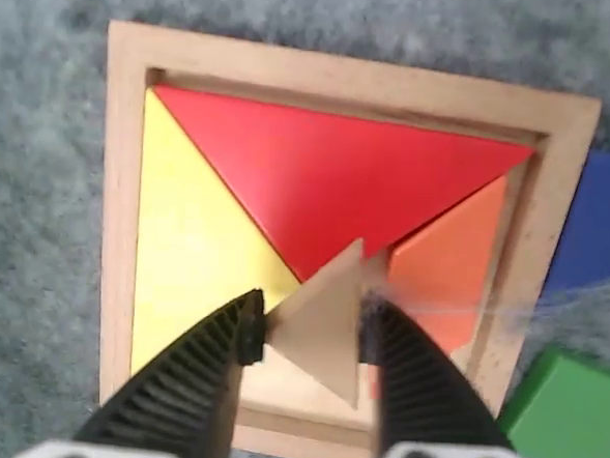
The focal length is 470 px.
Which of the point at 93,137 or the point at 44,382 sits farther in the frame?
the point at 44,382

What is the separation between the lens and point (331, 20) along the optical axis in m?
0.12

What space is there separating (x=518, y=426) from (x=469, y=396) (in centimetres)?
6.5

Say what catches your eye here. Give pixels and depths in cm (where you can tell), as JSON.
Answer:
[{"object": "square wooden tray", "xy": [125, 191], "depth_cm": 12.9}, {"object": "small pale wooden triangle", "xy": [321, 332]}, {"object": "yellow triangle", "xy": [187, 253], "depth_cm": 13.2}, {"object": "large red triangle", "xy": [331, 170], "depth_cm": 12.0}]

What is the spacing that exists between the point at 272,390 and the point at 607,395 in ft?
0.33

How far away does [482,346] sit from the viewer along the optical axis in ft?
0.43

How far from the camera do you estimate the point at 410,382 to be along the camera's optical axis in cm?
9.4

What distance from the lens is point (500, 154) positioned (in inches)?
4.55

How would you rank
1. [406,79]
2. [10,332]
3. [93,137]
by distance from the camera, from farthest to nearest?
[10,332] > [93,137] > [406,79]

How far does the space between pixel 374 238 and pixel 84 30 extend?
9.6cm

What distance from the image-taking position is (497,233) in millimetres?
125

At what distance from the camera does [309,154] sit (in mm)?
120

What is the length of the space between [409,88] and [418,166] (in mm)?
19

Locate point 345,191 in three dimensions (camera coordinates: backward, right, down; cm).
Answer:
(-12.2, 1.1, -1.0)

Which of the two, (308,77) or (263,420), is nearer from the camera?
(308,77)

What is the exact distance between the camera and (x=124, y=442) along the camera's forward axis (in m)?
0.08

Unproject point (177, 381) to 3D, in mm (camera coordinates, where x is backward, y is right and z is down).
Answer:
(-91, -25, 30)

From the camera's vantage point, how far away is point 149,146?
12.5 cm
